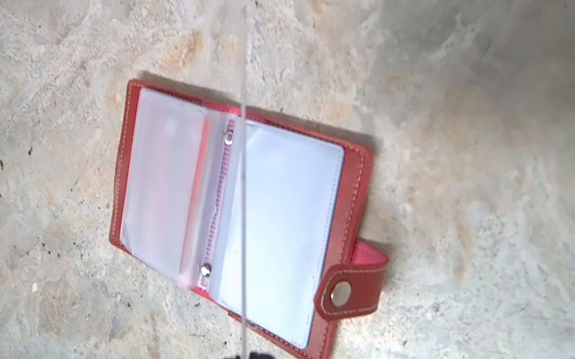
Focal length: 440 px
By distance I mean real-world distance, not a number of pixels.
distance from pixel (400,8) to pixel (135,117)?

~16.8cm.

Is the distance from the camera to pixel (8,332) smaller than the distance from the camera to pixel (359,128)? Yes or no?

No.

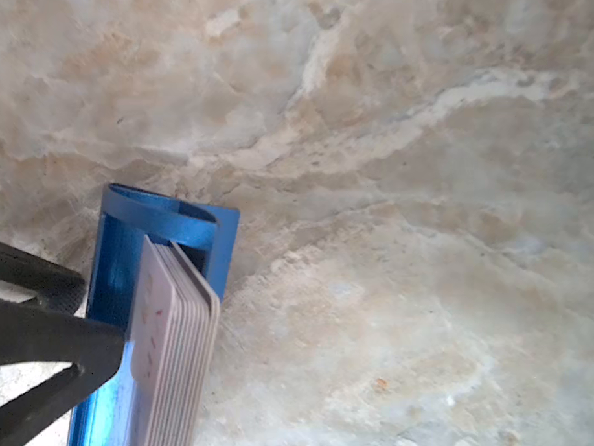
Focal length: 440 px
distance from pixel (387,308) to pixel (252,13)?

~9.7cm.

